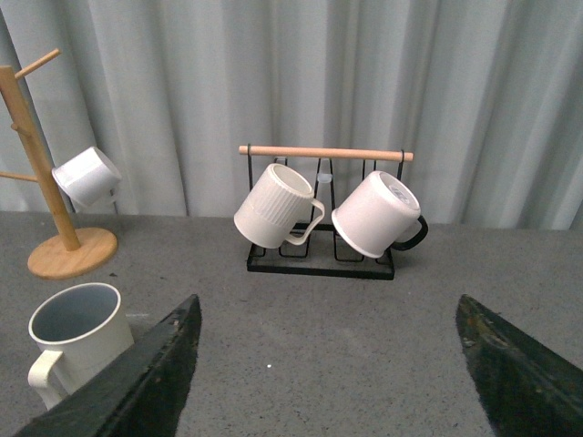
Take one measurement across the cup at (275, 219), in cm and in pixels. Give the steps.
True size ≈ 11.7 cm
Opposite edges: (258, 245), (304, 178)
Size in the image = √((304 - 258)² + (245 - 178)²) = 81 px
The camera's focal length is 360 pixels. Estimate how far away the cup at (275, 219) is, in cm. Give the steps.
Distance = focal length × true size / size in the image = 360 × 11.7 / 81 = 52.0 cm
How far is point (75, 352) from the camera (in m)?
0.328
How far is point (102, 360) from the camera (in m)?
0.350
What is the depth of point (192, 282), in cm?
53.8
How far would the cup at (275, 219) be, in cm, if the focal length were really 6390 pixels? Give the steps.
Distance = focal length × true size / size in the image = 6390 × 11.7 / 81 = 923.0 cm
